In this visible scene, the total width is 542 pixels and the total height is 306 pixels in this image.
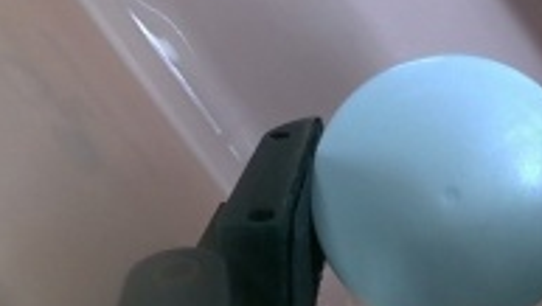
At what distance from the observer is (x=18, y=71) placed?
6.99 inches

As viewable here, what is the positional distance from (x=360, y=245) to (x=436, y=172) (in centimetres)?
1.5

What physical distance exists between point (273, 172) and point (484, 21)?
15.2 cm

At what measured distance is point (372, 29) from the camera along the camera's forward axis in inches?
8.59

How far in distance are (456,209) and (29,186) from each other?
4.20 inches

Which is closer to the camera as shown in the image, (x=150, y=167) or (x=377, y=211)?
(x=377, y=211)

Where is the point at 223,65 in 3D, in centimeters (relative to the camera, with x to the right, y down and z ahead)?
(-1.6, -3.2, 23.1)

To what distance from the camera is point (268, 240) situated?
2.95 inches

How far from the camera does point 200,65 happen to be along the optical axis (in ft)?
0.76

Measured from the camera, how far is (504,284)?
8.1 centimetres

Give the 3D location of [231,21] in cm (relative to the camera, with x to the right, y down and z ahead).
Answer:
(-1.3, -4.8, 22.7)

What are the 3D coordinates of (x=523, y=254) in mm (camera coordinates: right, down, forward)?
(35, 14, 80)

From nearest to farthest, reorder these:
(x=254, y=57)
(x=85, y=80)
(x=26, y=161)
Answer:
(x=26, y=161), (x=85, y=80), (x=254, y=57)

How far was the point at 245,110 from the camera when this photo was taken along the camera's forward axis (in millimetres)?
233

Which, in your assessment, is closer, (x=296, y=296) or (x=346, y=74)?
(x=296, y=296)

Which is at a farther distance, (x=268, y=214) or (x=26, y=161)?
(x=26, y=161)

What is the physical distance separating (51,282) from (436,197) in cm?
9.1

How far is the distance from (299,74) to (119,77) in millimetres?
68

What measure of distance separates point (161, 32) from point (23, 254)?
0.382 ft

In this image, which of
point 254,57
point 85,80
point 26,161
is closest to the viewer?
point 26,161

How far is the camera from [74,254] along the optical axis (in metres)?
0.15

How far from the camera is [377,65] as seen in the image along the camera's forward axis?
0.22 m

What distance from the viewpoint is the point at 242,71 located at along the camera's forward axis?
9.07 inches
